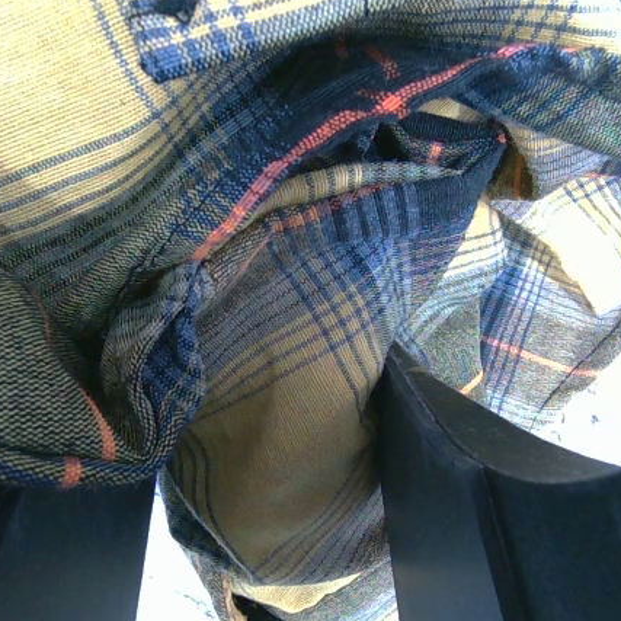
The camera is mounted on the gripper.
Input: What's the left-right separation from the fingertips to the yellow-and-black plaid sleeve @ x=301, y=285, in cm? Use signs: + is left.
Output: -0.8
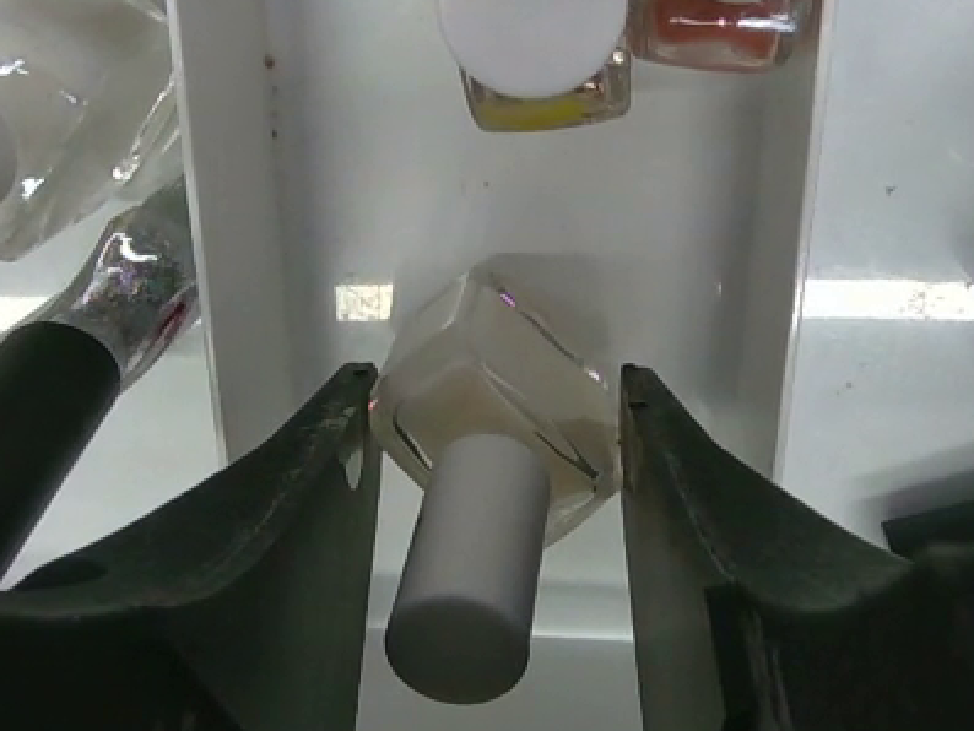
Input: What's the left-right separation from the fingertips to the white tray @ x=707, y=229, in cm? Count left as positive.
Output: -3.3
